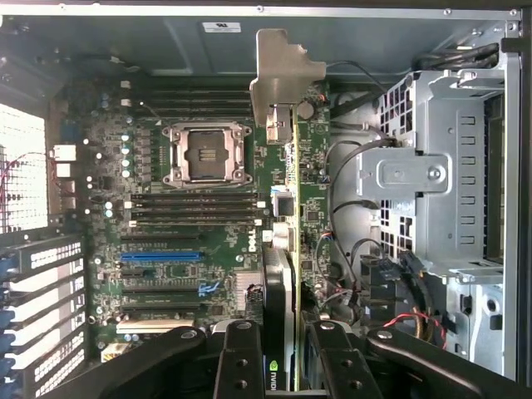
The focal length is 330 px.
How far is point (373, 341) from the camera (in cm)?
9.7
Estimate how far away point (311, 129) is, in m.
0.382
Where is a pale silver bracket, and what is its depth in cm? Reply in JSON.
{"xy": [287, 72], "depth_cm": 12.5}
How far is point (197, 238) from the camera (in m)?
0.376
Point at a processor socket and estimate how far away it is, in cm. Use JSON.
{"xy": [205, 149], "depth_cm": 37.6}
